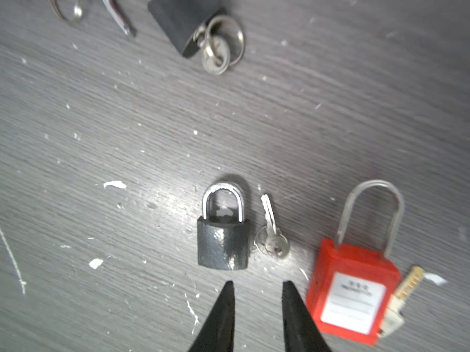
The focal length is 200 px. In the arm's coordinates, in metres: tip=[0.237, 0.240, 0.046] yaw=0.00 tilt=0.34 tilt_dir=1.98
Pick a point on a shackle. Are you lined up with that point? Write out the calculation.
Shackle: pixel (369, 184)
Going straight down, the gripper lands at: (265, 250)
Error right in the image ≈ 0.057 m
Error up in the image ≈ 0.045 m
Image right, in the arm's axes = (cos(yaw), sin(yaw)) = (cos(0.00), sin(0.00)) = (1.000, 0.000)
Image up, in the arm's axes = (-sin(yaw), cos(yaw)) = (0.000, 1.000)
Move = error right · image right + error up · image up = 0.057 · (1.000, 0.000) + 0.045 · (0.000, 1.000) = (0.057, 0.045) m
New position = tip + move = (0.237, 0.240) + (0.057, 0.045) = (0.294, 0.285) m
Distance to move = √(0.057² + 0.045²) = 0.073 m
Lined up (within 0.02 m)? 0.073 ≥ 0.02, so no
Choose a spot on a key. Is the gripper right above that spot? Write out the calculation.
Key: pixel (393, 321)
Going straight down, the gripper lands at: (265, 250)
Error right in the image ≈ 0.084 m
Error up in the image ≈ -0.043 m
Image right, in the arm's axes = (cos(yaw), sin(yaw)) = (cos(0.00), sin(0.00)) = (1.000, 0.000)
Image up, in the arm's axes = (-sin(yaw), cos(yaw)) = (0.000, 1.000)
Move = error right · image right + error up · image up = 0.084 · (1.000, 0.000) + (-0.043) · (0.000, 1.000) = (0.084, -0.043) m
New position = tip + move = (0.237, 0.240) + (0.084, -0.043) = (0.321, 0.197) m
Distance to move = √(0.084² + (-0.043)²) = 0.094 m
Lined up (within 0.02 m)? 0.094 ≥ 0.02, so no
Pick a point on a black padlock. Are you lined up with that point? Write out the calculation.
Black padlock: pixel (179, 16)
Going straight down, the gripper lands at: (265, 250)
Error right in the image ≈ -0.041 m
Error up in the image ≈ 0.123 m
Image right, in the arm's axes = (cos(yaw), sin(yaw)) = (cos(0.00), sin(0.00)) = (1.000, 0.000)
Image up, in the arm's axes = (-sin(yaw), cos(yaw)) = (0.000, 1.000)
Move = error right · image right + error up · image up = -0.041 · (1.000, 0.000) + 0.123 · (0.000, 1.000) = (-0.041, 0.123) m
New position = tip + move = (0.237, 0.240) + (-0.041, 0.123) = (0.196, 0.363) m
Distance to move = √((-0.041)² + 0.123²) = 0.130 m
Lined up (within 0.02 m)? 0.130 ≥ 0.02, so no
